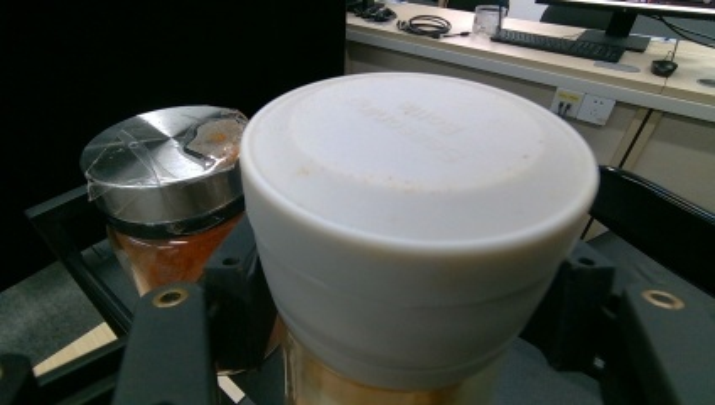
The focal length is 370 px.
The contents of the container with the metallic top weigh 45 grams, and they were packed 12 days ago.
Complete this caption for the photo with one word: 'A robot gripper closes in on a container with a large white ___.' Lid
What's the distance from my viewpoint to the keyboard at <557, 43>? 1.36 meters
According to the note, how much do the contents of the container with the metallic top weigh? They weigh 45 grams.
the white-lidded jar at <413, 194> or point <233, 53> nearer to camera the white-lidded jar at <413, 194>
What's the camera-distance offset of point <466, 49> beyond point <621, 85>? 0.24 meters
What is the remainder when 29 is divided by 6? The remainder is 5
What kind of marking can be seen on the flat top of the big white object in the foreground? Faint raised lettering
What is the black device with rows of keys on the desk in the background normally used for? It is used for typing text and commands into a computer.
